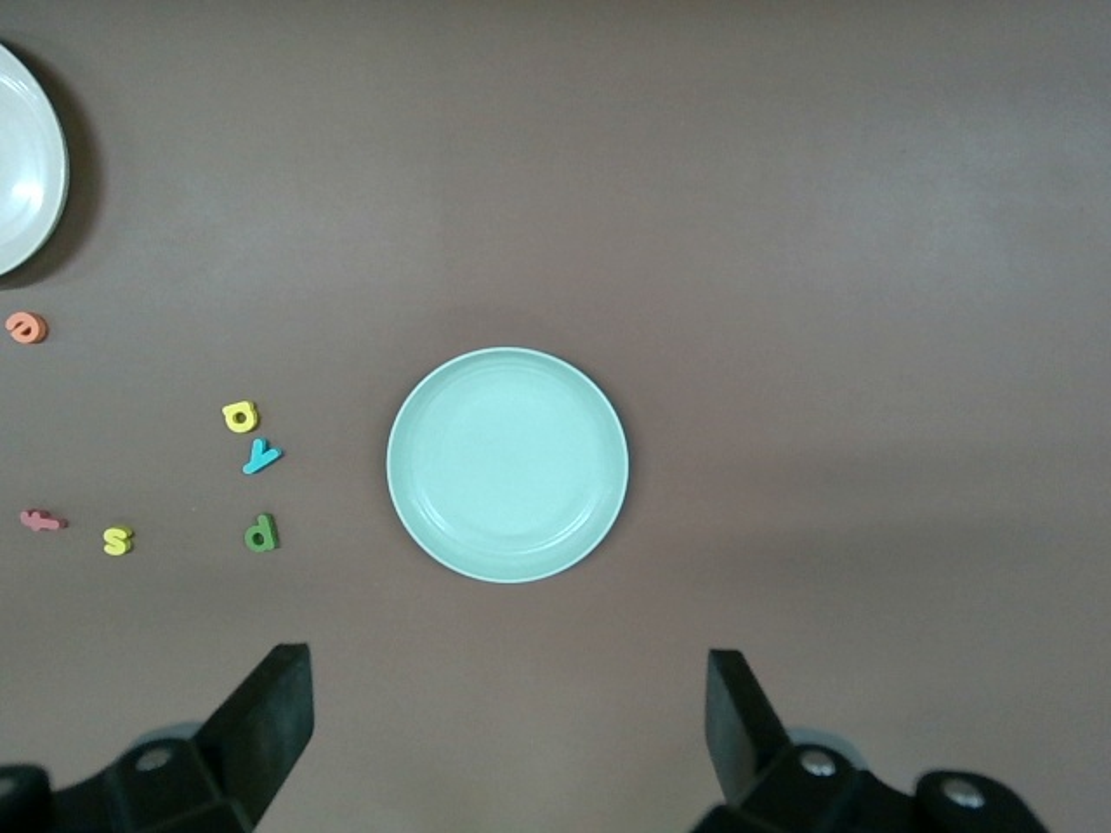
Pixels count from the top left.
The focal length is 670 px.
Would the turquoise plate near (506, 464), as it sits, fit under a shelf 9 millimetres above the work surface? no
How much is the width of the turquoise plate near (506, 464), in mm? 197 millimetres
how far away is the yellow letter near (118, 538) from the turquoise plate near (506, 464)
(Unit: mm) 344 millimetres
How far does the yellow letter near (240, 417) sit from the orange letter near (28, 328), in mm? 185 millimetres
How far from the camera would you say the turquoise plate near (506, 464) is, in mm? 572 millimetres
